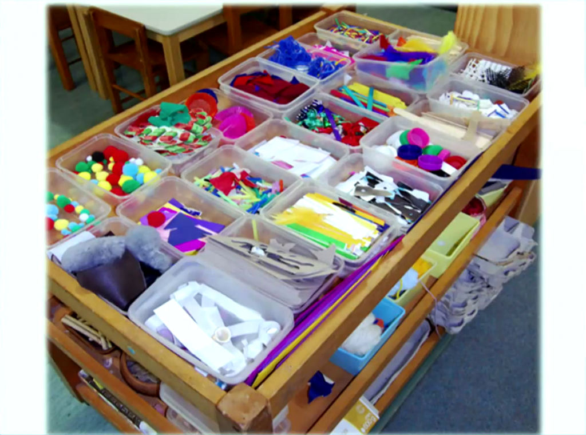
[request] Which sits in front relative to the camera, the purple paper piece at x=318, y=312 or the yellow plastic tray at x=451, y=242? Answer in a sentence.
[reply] Of the purple paper piece at x=318, y=312 and the yellow plastic tray at x=451, y=242, nearest the camera position is the purple paper piece.
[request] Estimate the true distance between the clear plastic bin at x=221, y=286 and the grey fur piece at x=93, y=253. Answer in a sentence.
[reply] The 3D distance between the clear plastic bin at x=221, y=286 and the grey fur piece at x=93, y=253 comes to 6.6 inches.
